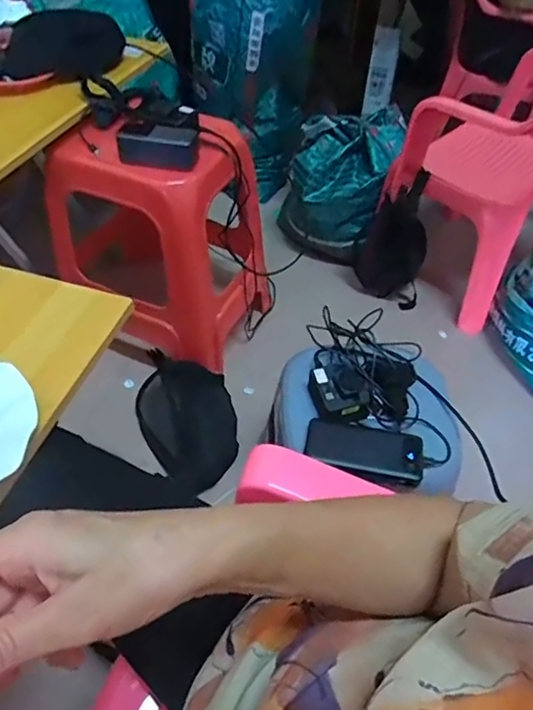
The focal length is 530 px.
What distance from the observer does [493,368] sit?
125.3cm

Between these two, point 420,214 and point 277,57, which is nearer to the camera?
point 420,214

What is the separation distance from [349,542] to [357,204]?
43.37 inches

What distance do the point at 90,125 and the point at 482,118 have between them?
67.2 centimetres

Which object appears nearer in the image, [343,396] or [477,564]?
[477,564]

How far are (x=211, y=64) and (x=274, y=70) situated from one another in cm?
19.2

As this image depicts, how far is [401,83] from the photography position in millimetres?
1861

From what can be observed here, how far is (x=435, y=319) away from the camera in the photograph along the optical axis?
1.288m

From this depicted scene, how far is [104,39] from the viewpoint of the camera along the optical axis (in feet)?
3.105

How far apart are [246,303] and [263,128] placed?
578 mm

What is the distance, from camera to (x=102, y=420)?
3.682 ft

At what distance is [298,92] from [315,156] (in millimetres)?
324

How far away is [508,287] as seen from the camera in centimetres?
112.9

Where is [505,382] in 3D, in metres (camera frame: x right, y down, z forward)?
(0.564, 0.066, 1.259)

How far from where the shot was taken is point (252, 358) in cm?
125.9

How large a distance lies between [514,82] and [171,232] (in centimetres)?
98.7

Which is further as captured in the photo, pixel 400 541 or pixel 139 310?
pixel 139 310

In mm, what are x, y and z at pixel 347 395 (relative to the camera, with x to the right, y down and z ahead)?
(113, 57, 737)

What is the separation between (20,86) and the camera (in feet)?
3.036

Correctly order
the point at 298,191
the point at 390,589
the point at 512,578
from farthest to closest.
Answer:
1. the point at 298,191
2. the point at 390,589
3. the point at 512,578

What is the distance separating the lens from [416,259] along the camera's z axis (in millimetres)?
1325

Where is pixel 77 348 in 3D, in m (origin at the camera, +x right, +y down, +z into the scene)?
(-0.210, -0.007, 0.584)

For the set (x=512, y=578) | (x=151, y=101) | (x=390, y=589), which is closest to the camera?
(x=512, y=578)
